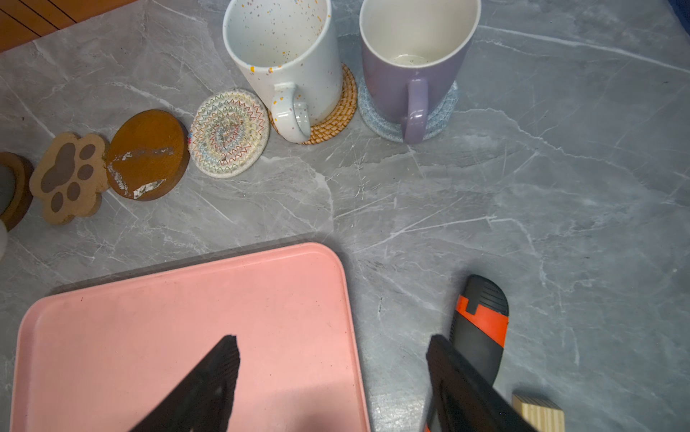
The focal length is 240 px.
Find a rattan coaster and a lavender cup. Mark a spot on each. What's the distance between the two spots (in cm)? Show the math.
Rattan coaster: at (337, 112), depth ≈ 26.9 cm
Lavender cup: at (415, 72), depth ≈ 17.3 cm
Gap in the image plane ≈ 5.6 cm
Depth gap = 26.9 − 17.3 = 9.6 cm
Distance = √(gap in the image plane² + depth gap²) = √(5.6² + 9.6²) = 11.1 cm
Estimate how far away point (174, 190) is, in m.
0.292
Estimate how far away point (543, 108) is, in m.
0.241
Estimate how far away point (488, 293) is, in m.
0.199
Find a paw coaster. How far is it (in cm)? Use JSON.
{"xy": [68, 175], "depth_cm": 31.5}
